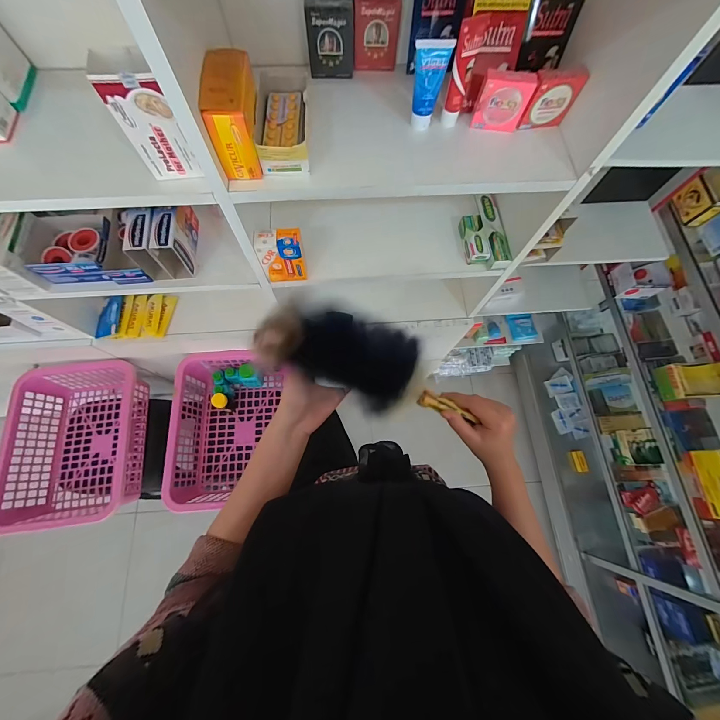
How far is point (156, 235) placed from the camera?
543 mm

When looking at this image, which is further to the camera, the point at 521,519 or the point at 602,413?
the point at 602,413

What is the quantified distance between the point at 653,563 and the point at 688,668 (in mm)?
292

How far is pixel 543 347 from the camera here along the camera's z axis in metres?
1.381

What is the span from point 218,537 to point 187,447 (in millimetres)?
608

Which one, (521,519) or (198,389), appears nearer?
(521,519)

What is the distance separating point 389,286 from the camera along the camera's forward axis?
2.790 ft

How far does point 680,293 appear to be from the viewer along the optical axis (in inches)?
37.17

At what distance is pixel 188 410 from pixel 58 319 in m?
0.355

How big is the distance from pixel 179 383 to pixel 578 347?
1587 millimetres

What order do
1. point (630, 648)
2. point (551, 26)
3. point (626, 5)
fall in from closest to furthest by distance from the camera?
point (626, 5) → point (551, 26) → point (630, 648)

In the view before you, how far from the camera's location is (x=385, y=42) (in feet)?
1.526

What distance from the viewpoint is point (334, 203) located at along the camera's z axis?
668 mm

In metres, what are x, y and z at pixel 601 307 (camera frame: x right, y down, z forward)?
(1.071, -0.234, 1.390)

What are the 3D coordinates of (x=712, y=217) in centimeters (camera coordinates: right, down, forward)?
(85.2, -34.3, 75.7)

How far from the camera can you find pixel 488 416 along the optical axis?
15.71 inches

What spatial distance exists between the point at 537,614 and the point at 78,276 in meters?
0.839

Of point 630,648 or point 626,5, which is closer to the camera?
point 626,5

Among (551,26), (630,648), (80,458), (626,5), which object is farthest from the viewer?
(630,648)

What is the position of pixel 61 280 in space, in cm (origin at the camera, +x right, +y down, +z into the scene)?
(-57.4, -15.3, 60.2)

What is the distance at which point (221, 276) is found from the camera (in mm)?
644

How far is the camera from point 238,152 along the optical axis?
0.387 m

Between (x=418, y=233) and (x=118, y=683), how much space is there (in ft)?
2.435
